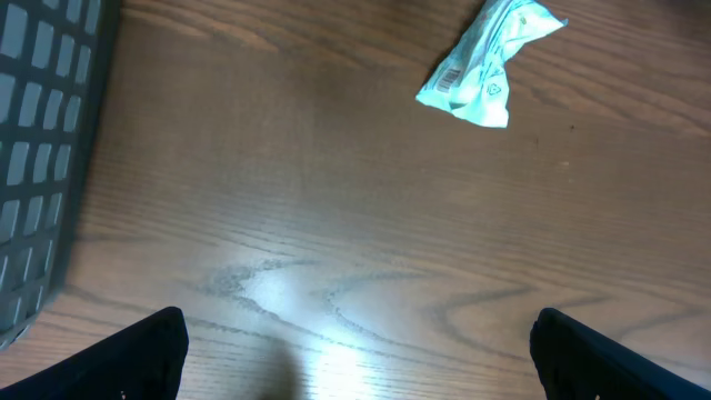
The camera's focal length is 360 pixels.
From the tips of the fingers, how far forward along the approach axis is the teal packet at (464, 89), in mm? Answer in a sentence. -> The approach-axis offset between the TCP and the teal packet at (464, 89) is 234 mm.
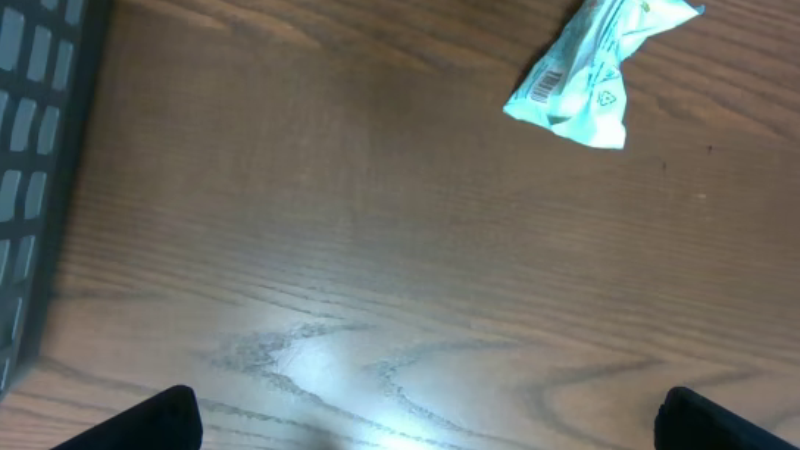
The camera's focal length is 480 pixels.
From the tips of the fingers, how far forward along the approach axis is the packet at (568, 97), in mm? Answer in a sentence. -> The approach-axis offset between the TCP and the packet at (568, 97) is 233 mm.
